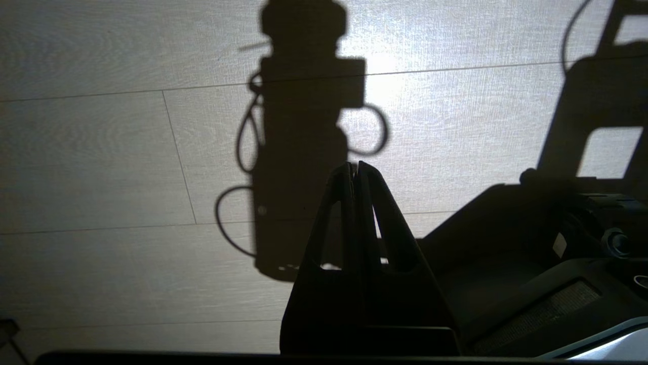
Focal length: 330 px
farther object (the spot at <103, 246> | the spot at <37, 343>): The spot at <37, 343>
farther object (the spot at <191, 138> | the spot at <154, 300>): The spot at <154, 300>
point-to-point distance the spot at <37, 343>–the spot at <154, 300>: 27.9 centimetres
the spot at <552, 124> camera distance: 42.1 centimetres
the spot at <578, 239> camera depth: 38.3 centimetres
